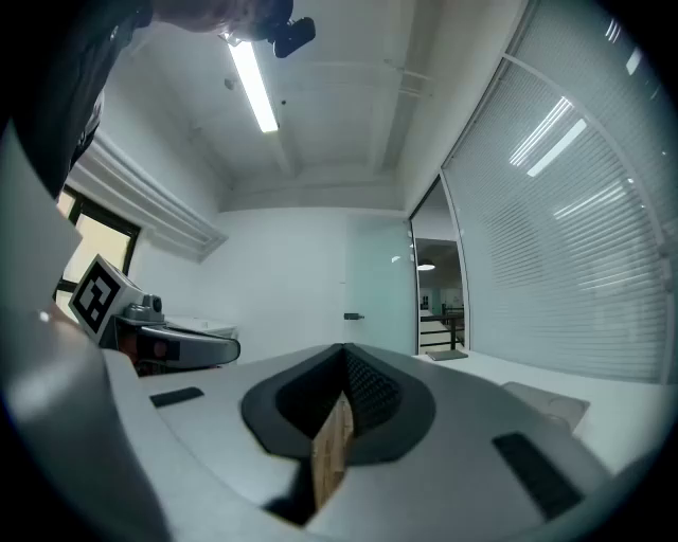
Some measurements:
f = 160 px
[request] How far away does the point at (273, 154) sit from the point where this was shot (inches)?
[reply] 75.2
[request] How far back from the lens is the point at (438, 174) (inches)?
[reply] 49.2
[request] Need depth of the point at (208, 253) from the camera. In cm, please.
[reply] 193.7
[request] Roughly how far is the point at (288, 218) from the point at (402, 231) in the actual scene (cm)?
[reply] 154.0
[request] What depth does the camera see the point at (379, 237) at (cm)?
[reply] 199.6
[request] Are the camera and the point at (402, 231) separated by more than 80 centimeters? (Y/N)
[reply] Y.
